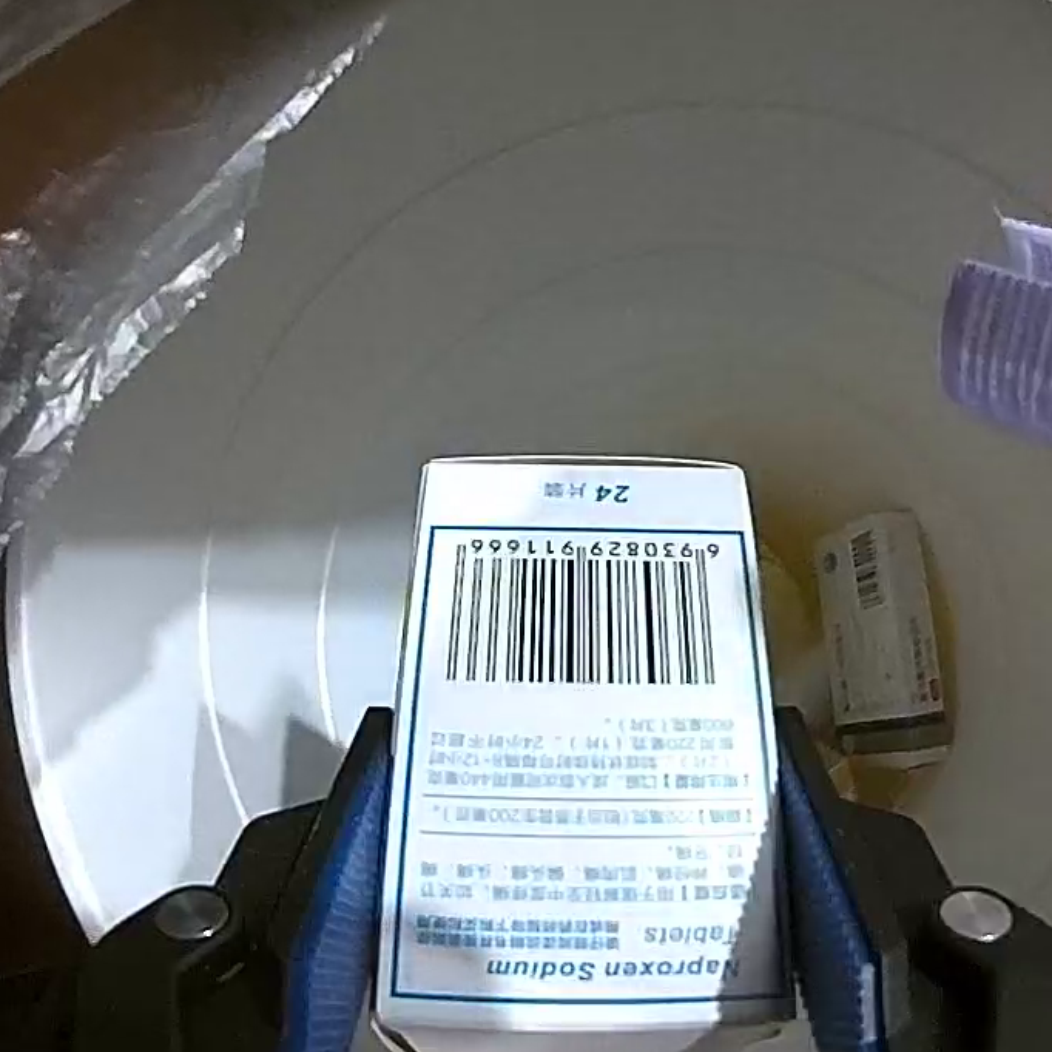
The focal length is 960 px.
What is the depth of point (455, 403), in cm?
21.4
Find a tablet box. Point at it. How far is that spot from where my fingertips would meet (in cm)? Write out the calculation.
Where the fingertips would meet: pixel (572, 768), depth ≈ 13.1 cm
Tablet box: pixel (582, 748), depth ≈ 10.4 cm
Forward = object depth - fingertip depth = 10.4 - 13.1 = -2.7 cm
Right of the fingertips ≈ 0.1 cm
Down from the fingertips ≈ -0.9 cm
Total distance = √(forward² + right² + down²) = √((-2.7)² + 0.1² + (-0.9)²) = 2.8 cm
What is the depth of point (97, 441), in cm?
14.9
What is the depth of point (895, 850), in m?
0.09
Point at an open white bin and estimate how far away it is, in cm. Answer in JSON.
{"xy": [1049, 156], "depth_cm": 18.7}
